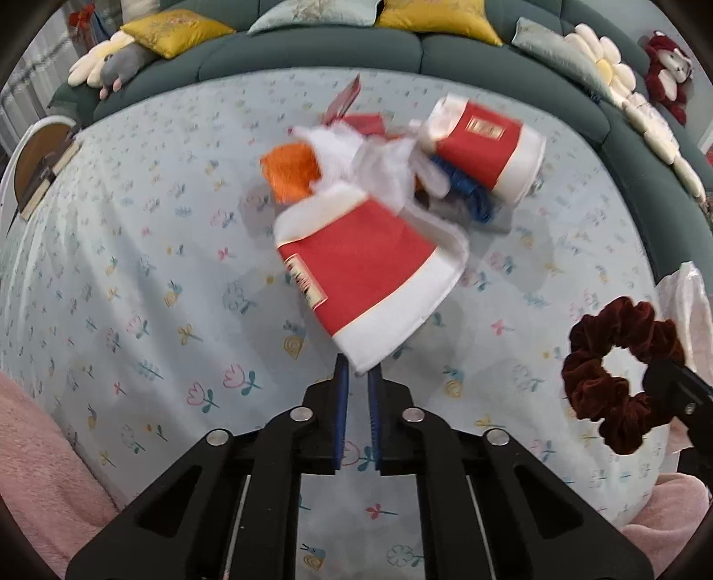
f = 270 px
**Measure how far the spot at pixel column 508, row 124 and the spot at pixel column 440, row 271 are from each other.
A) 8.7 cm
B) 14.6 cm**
B)

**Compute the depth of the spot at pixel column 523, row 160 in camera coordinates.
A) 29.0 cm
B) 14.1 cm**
B)

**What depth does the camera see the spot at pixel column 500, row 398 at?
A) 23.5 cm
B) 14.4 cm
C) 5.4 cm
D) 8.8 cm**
B)

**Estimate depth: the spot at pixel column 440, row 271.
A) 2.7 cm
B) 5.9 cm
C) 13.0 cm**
C)

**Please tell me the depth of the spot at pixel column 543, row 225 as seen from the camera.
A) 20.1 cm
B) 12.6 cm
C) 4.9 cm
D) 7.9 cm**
A)

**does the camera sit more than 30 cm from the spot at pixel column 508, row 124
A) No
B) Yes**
A)

